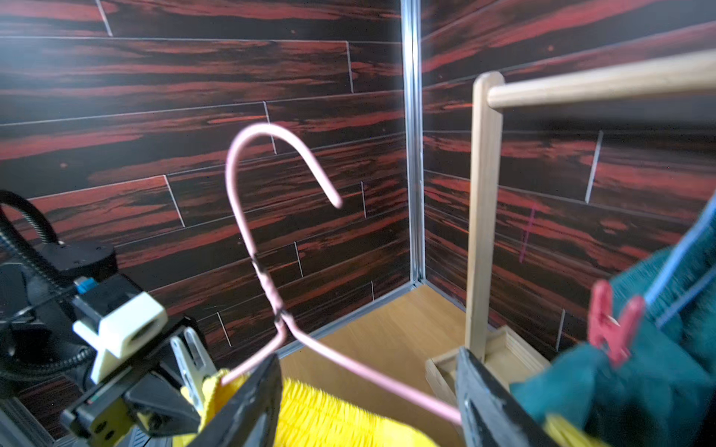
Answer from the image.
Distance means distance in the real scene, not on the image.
dist the point at (85, 430) to the point at (528, 311)?
Measured in 3D, the distance from the point at (85, 430) to the point at (528, 311) is 74.9cm.
What's the range from the camera to the point at (528, 311)?
The image puts the point at (528, 311) at a depth of 61.2cm.
Depth of the point at (597, 152) from the viewer?
In camera coordinates, the point at (597, 152) has a depth of 41.4cm.
